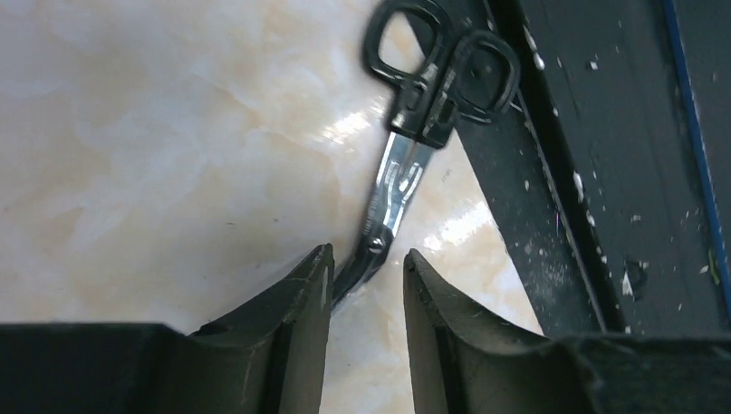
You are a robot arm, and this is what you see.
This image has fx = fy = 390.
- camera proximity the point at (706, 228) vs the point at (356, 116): the point at (356, 116)
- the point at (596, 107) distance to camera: 167 millimetres
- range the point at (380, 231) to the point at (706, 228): 176 millimetres
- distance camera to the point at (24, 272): 131 millimetres
